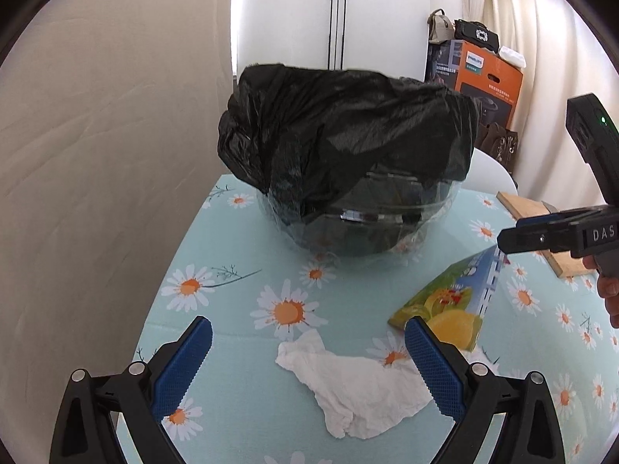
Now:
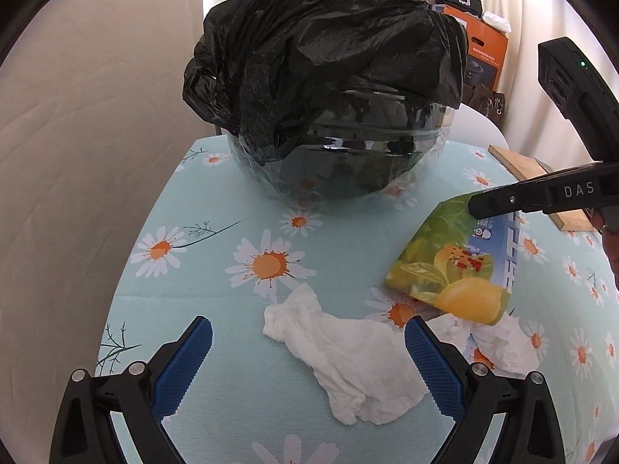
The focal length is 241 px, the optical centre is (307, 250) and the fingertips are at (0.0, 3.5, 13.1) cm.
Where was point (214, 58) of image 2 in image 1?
[249, 121]
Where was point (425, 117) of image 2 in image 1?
[433, 193]
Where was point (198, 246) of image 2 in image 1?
[225, 288]
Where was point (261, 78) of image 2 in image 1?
[293, 155]
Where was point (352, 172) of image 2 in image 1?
[365, 233]
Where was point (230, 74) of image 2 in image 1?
[263, 140]
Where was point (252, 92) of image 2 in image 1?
[283, 165]
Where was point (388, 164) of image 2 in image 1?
[397, 230]
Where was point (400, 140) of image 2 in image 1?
[410, 213]
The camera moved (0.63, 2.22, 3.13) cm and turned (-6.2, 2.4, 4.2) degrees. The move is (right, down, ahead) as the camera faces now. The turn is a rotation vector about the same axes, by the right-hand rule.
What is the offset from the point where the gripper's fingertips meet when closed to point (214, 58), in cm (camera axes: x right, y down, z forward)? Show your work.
Match in image 1: (249, 121)
Lens distortion: too large to triangulate
Depth ≈ 11.8 cm
Right of the camera ≈ -6.5 cm
Down from the camera ≈ -13.5 cm
From the fingertips = (right, down, depth) - fingertips = (-6.5, -13.5, 11.8) - (0.0, 3.5, 13.1) = (-6.5, -17.0, -1.3) cm
If I closed now, would that point be between the fingertips? no
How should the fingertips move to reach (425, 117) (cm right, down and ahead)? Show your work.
Match in image 1: (433, 193)
Lens distortion: too large to triangulate
Depth ≈ 13.1 cm
Right of the camera ≈ 8.0 cm
Down from the camera ≈ -9.1 cm
From the fingertips = (right, down, depth) - fingertips = (8.0, -9.1, 13.1) - (0.0, 3.5, 13.1) = (8.0, -12.6, 0.0) cm
If I closed now, would that point be between the fingertips? no
